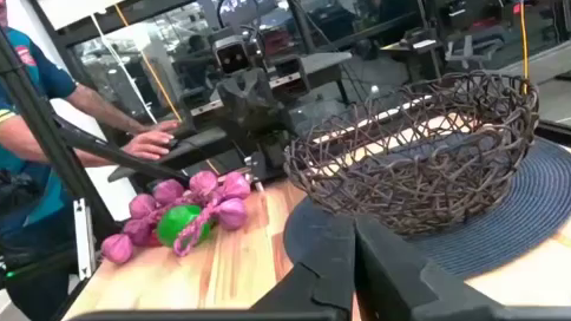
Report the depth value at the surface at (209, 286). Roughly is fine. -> It's 49 cm away.
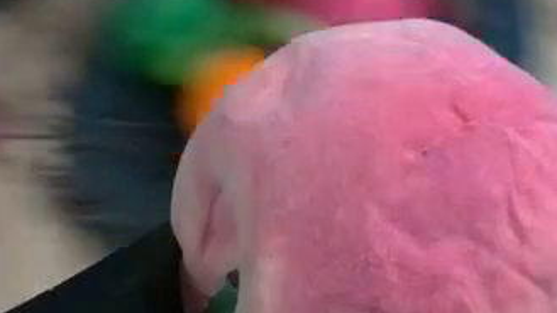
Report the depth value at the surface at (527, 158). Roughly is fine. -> It's 8 cm away.
